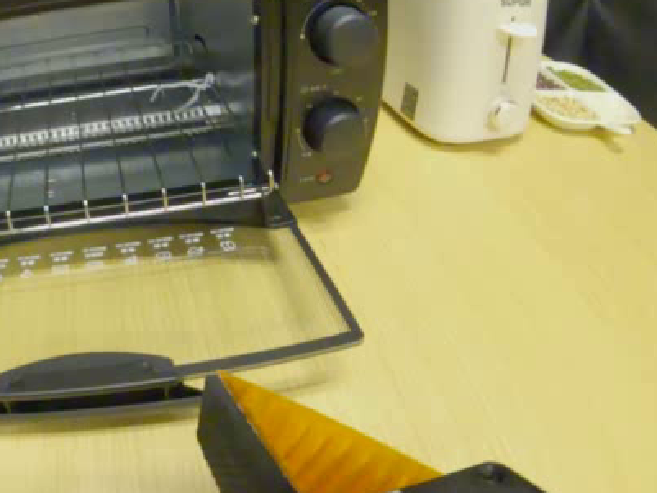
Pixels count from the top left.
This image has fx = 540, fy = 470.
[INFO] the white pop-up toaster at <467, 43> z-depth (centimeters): 38
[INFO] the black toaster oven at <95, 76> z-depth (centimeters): 43
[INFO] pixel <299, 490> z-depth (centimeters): 10
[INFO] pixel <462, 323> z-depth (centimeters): 32
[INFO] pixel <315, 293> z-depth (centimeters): 32
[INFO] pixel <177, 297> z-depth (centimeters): 30
